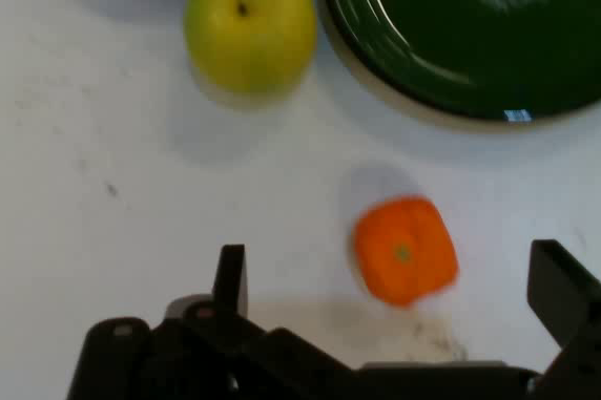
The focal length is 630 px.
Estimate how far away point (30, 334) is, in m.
0.43
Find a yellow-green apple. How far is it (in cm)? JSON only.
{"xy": [250, 22], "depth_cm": 36.9}
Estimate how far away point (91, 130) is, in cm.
44.9
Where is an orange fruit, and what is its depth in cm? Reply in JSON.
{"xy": [405, 250], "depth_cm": 37.1}
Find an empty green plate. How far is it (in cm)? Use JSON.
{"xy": [382, 25], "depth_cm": 40.8}
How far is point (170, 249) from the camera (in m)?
0.42
